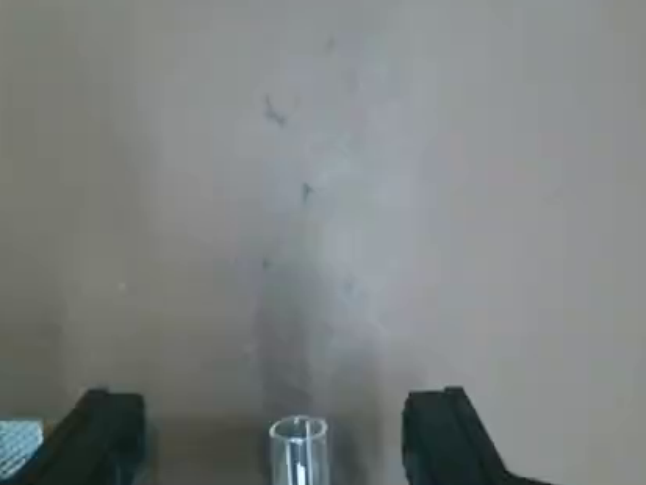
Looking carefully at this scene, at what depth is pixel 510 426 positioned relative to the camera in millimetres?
237

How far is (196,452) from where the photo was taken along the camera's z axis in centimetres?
22.9

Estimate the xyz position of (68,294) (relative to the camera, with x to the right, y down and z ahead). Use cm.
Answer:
(-9.7, 2.0, 23.0)

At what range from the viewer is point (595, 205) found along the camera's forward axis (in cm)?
24.5

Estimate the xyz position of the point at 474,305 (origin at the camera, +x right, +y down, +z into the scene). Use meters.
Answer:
(0.059, 0.025, 0.239)

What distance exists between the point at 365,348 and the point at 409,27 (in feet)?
0.429

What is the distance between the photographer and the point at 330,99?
0.241 metres

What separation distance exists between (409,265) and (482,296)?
0.032 m

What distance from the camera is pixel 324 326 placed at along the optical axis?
235 mm

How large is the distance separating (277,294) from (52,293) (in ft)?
0.280

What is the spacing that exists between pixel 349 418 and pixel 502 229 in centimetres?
9.5

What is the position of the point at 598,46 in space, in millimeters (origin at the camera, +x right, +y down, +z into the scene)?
(115, -82, 250)

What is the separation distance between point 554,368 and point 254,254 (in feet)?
0.413

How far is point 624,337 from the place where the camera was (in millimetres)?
242

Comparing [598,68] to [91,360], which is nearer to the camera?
[91,360]

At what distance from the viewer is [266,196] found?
237mm

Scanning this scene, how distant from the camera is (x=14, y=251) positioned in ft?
0.752

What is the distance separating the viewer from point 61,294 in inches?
9.03

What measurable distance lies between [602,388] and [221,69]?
0.197 metres
